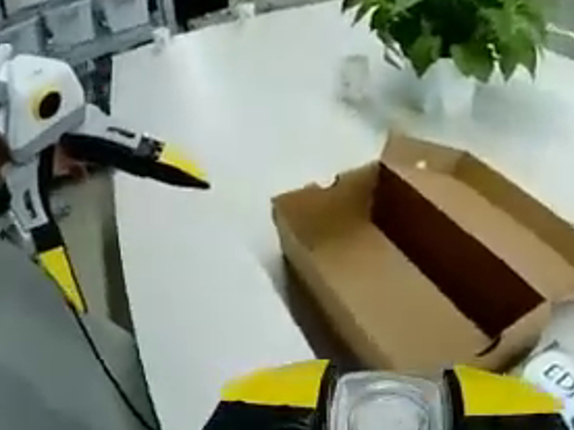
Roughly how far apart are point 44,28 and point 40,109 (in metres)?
2.31

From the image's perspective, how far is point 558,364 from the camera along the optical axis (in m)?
0.31

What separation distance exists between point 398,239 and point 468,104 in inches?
16.83

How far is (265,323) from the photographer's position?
49.0 centimetres

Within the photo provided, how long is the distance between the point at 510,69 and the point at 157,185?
0.68m

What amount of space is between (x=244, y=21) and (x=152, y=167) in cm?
144.7

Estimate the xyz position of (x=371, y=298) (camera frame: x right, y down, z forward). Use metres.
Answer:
(0.093, 0.096, 0.490)

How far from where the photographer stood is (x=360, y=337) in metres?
0.37

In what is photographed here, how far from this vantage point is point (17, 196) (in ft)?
0.97

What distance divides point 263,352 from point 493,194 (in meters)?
0.37

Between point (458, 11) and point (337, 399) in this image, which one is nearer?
point (337, 399)

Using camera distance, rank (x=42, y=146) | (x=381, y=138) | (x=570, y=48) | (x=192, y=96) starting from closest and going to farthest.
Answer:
(x=42, y=146)
(x=381, y=138)
(x=192, y=96)
(x=570, y=48)

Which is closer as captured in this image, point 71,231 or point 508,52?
point 508,52

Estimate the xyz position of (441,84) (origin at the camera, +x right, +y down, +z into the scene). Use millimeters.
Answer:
(286, -245, 760)

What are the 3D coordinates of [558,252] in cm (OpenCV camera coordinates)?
(33.0, 5.5, 46.8)

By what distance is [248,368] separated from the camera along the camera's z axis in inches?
17.52

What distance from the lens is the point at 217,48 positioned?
1381mm

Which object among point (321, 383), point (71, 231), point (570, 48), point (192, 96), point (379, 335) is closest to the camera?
point (321, 383)

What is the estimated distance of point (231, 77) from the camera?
3.697ft

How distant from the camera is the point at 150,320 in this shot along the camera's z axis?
0.52 m

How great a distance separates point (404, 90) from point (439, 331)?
25.30 inches

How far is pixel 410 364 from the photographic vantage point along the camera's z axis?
411 mm

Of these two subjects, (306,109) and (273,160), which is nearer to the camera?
(273,160)
